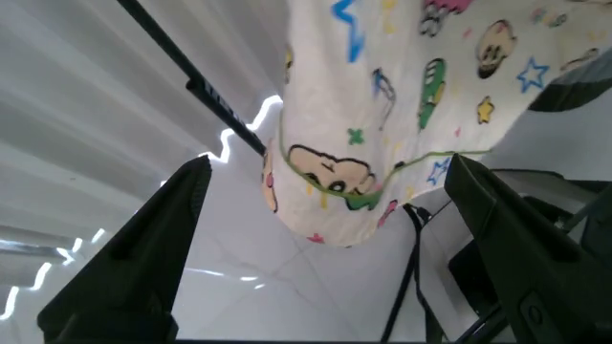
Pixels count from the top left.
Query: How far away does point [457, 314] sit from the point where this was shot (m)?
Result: 0.701
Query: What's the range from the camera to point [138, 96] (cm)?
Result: 101.9
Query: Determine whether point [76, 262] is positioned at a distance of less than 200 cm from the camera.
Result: Yep.
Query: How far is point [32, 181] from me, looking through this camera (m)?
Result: 1.001
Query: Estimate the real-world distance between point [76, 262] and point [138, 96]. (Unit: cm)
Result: 79.7
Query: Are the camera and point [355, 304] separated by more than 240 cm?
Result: Nope.
